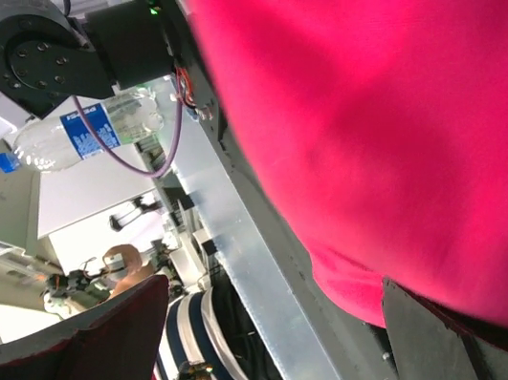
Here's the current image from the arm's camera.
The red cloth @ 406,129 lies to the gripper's right.
